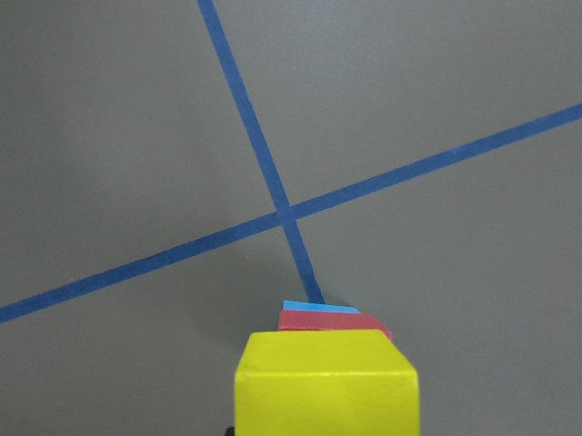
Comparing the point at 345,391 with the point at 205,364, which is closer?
the point at 345,391

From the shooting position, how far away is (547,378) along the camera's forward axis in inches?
11.32

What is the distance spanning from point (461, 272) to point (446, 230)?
0.031 m

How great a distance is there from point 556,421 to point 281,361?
0.829ft

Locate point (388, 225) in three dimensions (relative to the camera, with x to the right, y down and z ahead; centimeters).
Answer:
(6.7, 0.4, 28.9)

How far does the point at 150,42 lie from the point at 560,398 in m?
0.372

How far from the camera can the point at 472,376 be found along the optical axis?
0.286 metres

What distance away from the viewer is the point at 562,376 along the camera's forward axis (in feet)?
0.944

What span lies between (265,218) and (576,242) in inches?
8.51

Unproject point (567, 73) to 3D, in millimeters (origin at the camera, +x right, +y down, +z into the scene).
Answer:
(197, -104, 298)

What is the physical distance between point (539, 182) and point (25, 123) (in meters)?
0.355

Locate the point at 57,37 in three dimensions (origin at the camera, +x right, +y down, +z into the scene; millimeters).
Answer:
(-160, -125, 288)

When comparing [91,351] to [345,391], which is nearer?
[345,391]

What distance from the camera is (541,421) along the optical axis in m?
0.286

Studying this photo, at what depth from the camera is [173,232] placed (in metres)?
0.284

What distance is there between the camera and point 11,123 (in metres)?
0.284

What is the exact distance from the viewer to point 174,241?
0.284 m

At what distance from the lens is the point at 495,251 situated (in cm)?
29.1

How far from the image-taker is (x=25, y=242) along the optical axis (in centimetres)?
28.1

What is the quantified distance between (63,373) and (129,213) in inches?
4.49

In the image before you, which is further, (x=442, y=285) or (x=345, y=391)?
(x=442, y=285)
